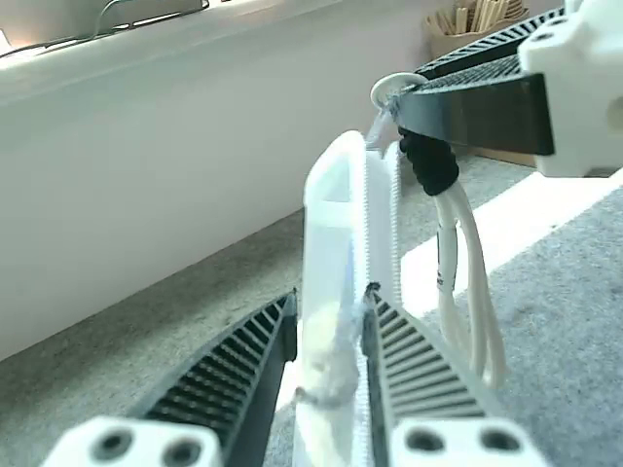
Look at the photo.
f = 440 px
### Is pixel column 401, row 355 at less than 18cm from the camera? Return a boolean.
true

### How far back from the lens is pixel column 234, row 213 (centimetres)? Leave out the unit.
64.9

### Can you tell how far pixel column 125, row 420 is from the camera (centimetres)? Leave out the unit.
7.9

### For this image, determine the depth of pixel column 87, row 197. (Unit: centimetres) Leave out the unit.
52.7

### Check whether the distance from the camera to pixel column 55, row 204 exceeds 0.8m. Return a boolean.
false

